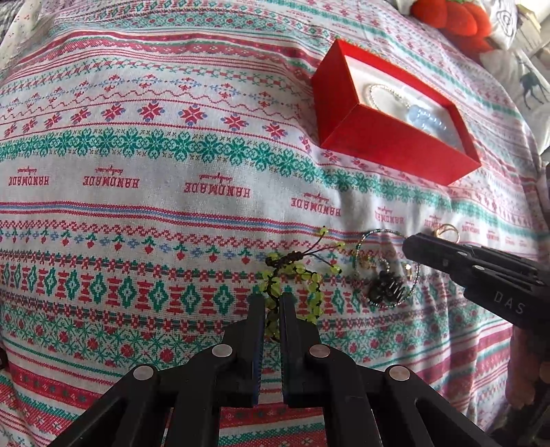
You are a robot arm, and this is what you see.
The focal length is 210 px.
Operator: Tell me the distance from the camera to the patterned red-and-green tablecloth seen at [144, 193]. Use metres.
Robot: approximately 0.14 metres
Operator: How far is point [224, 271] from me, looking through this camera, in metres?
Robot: approximately 0.14 metres
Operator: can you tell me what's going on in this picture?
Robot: a black gripper is reaching over a patterned cloth with some jewelry-like pieces on it and a red box nearby, and a person's hand is partly visible at the right edge.
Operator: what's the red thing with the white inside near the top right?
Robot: an open red box
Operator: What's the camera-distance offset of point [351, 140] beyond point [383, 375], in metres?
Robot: approximately 0.12 metres
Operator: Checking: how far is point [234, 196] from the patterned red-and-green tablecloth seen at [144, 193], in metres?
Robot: approximately 0.06 metres
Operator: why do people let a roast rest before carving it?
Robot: resting helps the meat hold on to its juices so less runs out when you slice it.
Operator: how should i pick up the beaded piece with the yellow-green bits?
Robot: grip it gently by a thicker part and lift slowly so the thin strands don't bend or snag on the cloth.
